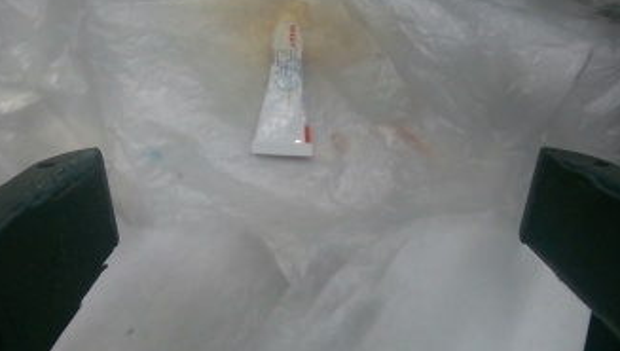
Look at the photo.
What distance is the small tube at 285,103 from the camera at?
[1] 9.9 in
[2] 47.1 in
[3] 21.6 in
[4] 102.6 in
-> 1
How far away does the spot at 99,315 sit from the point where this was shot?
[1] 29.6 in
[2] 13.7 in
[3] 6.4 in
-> 3
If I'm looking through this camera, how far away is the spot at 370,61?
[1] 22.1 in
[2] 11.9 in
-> 2
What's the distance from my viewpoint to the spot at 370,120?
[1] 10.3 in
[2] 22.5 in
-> 1
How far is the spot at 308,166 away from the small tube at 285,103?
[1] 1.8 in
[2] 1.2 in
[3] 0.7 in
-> 1
